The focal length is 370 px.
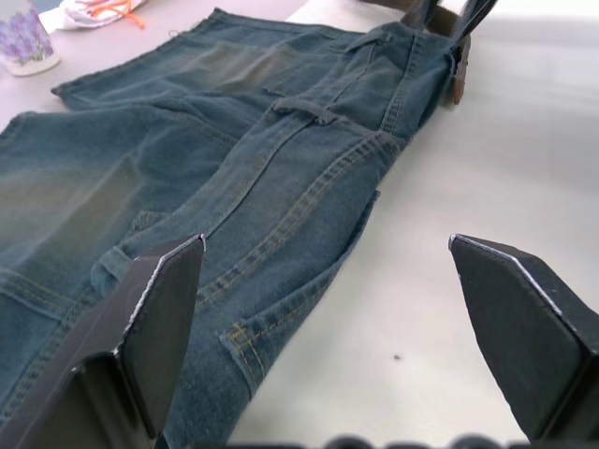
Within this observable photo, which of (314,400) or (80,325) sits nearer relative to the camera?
(80,325)

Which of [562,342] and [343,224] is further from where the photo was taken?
[343,224]

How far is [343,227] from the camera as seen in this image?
226mm

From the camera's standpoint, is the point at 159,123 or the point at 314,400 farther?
the point at 159,123

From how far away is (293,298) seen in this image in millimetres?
194

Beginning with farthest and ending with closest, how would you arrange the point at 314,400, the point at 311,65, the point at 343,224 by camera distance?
the point at 311,65 > the point at 343,224 > the point at 314,400

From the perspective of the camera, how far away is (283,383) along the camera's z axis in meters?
0.18

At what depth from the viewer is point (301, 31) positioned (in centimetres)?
46.8

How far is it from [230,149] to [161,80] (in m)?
0.16

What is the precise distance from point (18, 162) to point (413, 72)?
367 mm

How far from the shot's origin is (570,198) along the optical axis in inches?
9.41

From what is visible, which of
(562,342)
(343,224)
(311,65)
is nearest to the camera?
(562,342)

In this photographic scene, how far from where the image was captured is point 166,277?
75mm

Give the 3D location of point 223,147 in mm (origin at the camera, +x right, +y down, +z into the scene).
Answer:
(-63, -64, 304)

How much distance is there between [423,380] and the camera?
173mm

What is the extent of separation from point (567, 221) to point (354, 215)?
13.2cm

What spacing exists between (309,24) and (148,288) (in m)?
0.49

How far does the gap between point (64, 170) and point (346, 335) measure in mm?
275

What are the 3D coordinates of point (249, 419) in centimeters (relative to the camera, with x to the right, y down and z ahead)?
(-2.4, 9.0, 17.1)

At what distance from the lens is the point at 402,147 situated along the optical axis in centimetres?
28.1

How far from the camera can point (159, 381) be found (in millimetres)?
70

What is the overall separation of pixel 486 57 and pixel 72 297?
0.43 meters

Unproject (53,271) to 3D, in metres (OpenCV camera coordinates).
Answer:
(-0.158, 0.030, 0.234)
